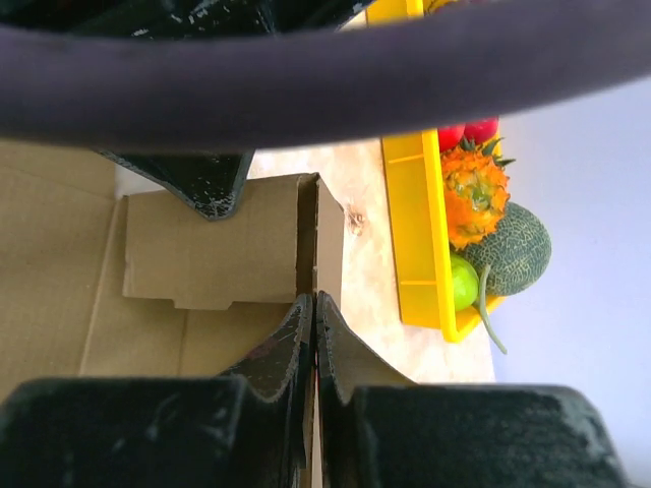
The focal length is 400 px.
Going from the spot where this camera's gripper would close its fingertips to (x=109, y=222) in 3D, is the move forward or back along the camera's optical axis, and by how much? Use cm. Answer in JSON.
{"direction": "forward", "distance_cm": 4.1}

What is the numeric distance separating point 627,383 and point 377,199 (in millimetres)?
499

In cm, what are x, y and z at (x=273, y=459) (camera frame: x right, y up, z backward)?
(-0.7, -2.7, -5.0)

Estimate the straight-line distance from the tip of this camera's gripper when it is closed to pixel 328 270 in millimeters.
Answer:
18

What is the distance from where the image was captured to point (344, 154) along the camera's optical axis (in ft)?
1.183

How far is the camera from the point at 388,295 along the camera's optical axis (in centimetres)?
40.9

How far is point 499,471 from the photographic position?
3.0 cm

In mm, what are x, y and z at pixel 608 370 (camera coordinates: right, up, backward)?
(425, -185, -590)

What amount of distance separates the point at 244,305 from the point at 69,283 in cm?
7.7

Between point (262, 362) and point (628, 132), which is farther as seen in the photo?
point (628, 132)

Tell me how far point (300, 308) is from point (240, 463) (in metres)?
0.092

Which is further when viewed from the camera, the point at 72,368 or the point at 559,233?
the point at 559,233

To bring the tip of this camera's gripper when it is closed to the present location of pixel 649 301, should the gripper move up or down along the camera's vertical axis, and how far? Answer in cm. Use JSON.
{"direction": "down", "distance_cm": 5.3}

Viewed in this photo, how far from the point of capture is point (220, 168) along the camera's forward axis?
0.137 meters

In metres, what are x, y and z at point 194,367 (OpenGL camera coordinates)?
(-0.068, -0.063, -0.207)

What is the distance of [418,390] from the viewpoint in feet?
0.110

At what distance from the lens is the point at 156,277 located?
0.579ft

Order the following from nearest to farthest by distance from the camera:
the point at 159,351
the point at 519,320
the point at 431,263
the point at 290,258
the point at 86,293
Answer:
1. the point at 290,258
2. the point at 86,293
3. the point at 159,351
4. the point at 431,263
5. the point at 519,320

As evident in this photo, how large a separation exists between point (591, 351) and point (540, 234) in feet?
0.882

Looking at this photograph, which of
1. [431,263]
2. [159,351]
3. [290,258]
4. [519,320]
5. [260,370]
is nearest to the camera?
[260,370]

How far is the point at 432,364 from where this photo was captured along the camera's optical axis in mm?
487

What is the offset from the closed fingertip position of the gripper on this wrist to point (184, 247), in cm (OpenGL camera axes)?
(-5.7, 2.0, -2.3)

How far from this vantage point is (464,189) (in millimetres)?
378

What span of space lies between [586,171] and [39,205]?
1.951 feet

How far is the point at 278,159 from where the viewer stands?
0.292 meters

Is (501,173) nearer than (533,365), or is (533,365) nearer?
(501,173)

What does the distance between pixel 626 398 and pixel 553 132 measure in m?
0.410
